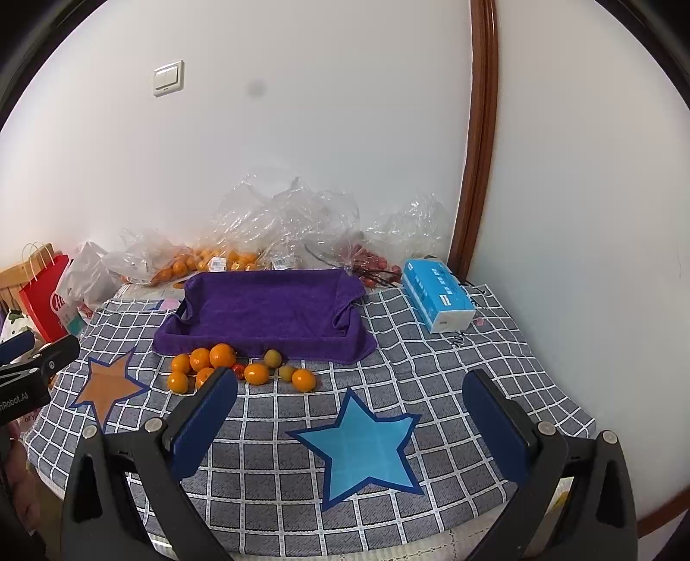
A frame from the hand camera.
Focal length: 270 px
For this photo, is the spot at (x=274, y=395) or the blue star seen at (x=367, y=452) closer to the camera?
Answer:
Looking at the spot at (x=274, y=395) and the blue star seen at (x=367, y=452), the camera sits closer to the blue star seen at (x=367, y=452).
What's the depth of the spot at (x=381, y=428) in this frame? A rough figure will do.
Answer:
The depth at the spot at (x=381, y=428) is 31 cm.
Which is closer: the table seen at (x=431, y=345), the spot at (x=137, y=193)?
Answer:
In the depth comparison of the table seen at (x=431, y=345) and the spot at (x=137, y=193), the closer one is the table seen at (x=431, y=345).
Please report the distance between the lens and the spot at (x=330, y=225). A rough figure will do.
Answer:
The spot at (x=330, y=225) sits 51 cm from the camera.
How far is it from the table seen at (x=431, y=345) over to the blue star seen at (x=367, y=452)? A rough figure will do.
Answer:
The Euclidean distance from the table seen at (x=431, y=345) to the blue star seen at (x=367, y=452) measures 21 cm.
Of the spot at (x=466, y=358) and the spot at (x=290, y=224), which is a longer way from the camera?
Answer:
Of the spot at (x=466, y=358) and the spot at (x=290, y=224), the one with the larger depth is the spot at (x=290, y=224).
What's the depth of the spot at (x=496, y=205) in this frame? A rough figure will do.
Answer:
Relative to the camera, the spot at (x=496, y=205) sits at a depth of 57 cm.
